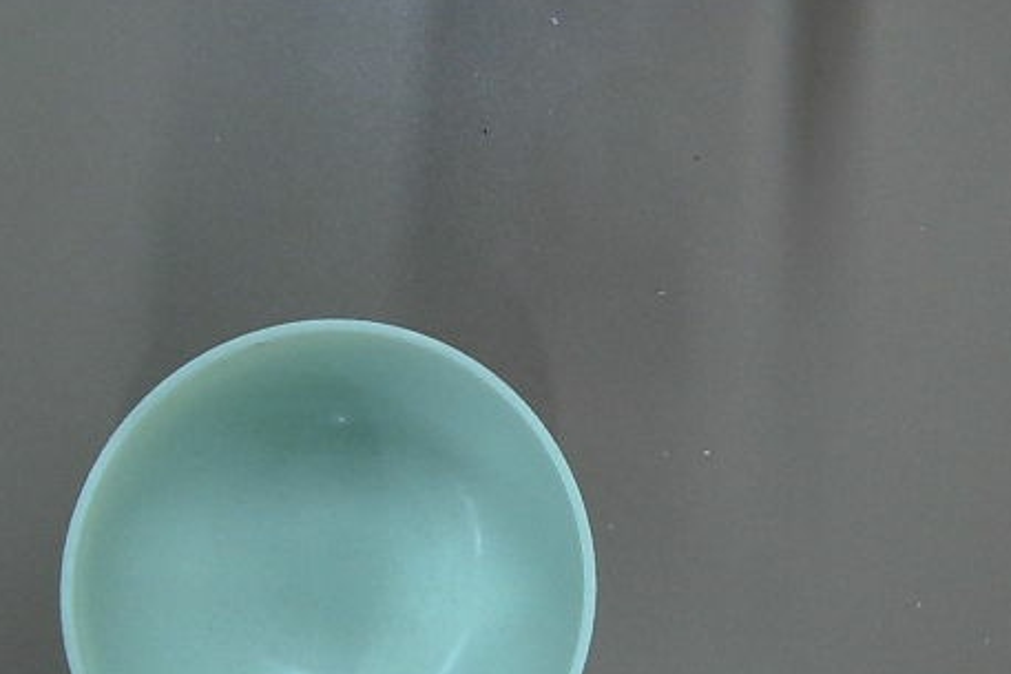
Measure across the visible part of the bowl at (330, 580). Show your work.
Real size ≈ 13.4 cm
Opposite edges: (63, 588), (593, 588)
Size in pixels = 593 - 63 = 530 px
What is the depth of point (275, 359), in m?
0.278
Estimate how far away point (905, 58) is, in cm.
34.5
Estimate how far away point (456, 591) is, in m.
0.310
